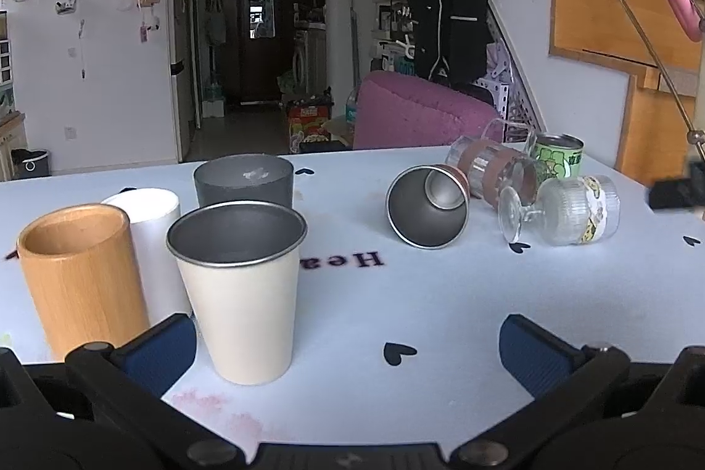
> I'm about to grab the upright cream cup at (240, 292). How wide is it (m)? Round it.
0.07 m
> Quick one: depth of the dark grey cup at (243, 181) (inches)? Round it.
13 in
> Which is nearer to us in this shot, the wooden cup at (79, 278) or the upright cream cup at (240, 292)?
the wooden cup
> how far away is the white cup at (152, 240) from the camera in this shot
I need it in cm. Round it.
28 cm
